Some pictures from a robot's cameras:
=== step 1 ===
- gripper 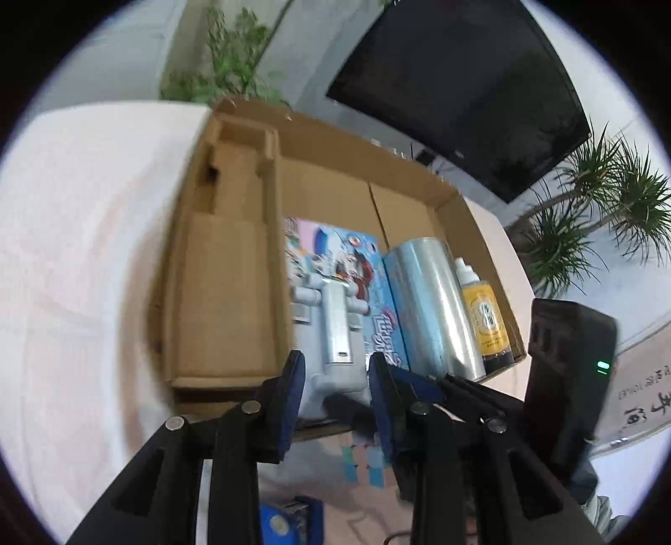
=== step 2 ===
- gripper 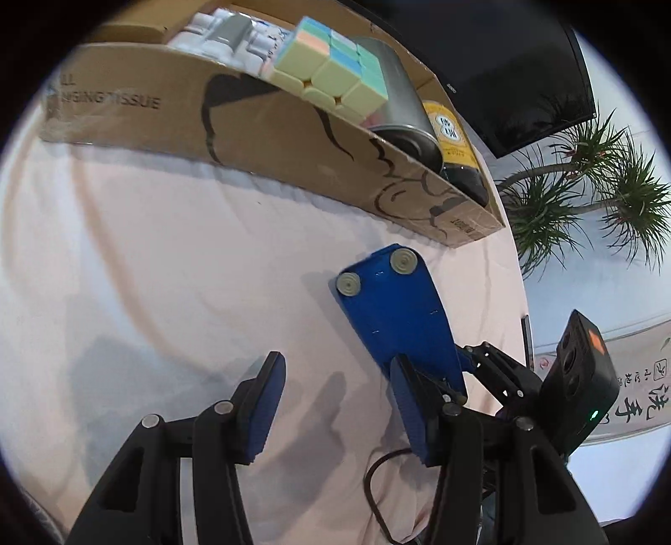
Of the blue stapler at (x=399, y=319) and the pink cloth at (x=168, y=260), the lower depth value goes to the pink cloth.
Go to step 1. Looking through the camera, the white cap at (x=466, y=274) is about 30.4 cm away.
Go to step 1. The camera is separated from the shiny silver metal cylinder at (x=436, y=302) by 23.8 cm.
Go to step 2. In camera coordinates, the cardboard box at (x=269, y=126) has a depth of 11.0 cm.
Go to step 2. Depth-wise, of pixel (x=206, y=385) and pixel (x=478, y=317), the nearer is pixel (x=206, y=385).
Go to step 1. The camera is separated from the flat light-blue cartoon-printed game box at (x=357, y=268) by 26.0 cm.
